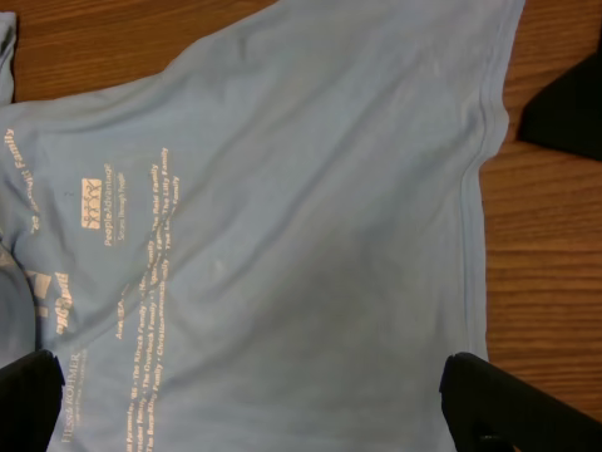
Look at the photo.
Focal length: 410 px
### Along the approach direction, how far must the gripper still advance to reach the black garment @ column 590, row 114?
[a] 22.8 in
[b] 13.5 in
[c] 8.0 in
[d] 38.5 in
c

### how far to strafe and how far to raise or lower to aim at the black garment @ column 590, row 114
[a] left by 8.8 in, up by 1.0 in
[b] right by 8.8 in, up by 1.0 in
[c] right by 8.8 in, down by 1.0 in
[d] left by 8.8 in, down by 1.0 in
b

